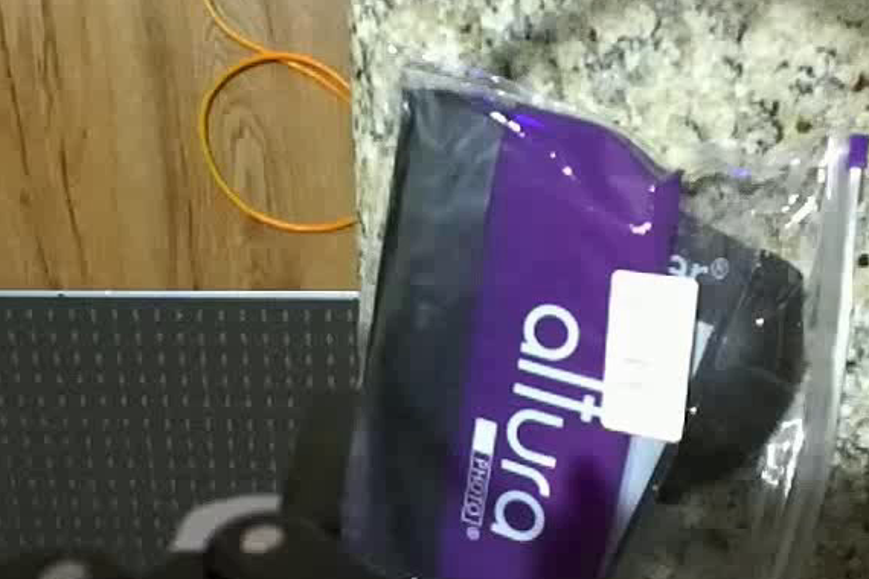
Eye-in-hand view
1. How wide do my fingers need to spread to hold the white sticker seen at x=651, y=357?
approx. 1.0 in
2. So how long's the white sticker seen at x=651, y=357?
approx. 2.0 in
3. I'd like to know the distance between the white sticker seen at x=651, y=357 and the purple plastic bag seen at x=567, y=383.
approx. 1.1 in
